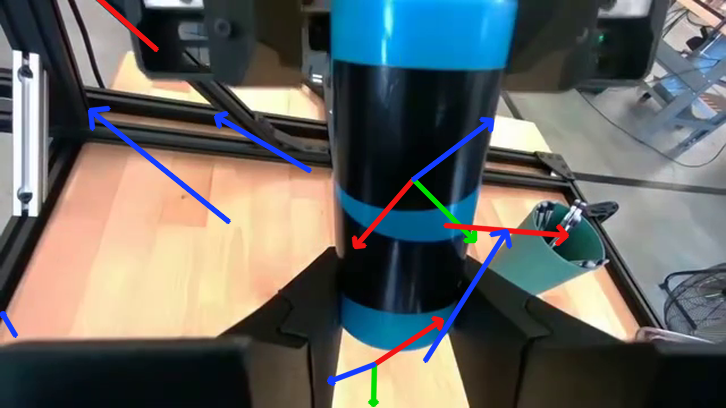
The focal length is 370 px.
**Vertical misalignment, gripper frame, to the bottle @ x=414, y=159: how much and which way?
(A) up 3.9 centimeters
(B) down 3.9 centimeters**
(A) up 3.9 centimeters

